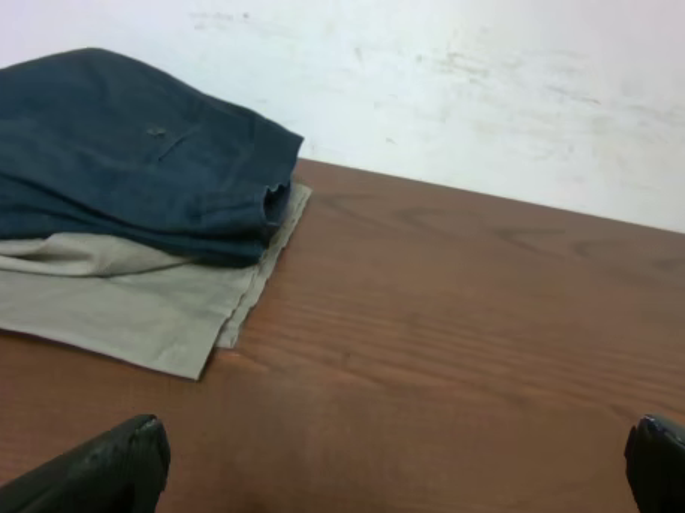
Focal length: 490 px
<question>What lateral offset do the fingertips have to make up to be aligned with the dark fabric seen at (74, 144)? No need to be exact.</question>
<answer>Left by 22 cm</answer>
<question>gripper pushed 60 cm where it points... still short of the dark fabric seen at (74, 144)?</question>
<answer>No</answer>
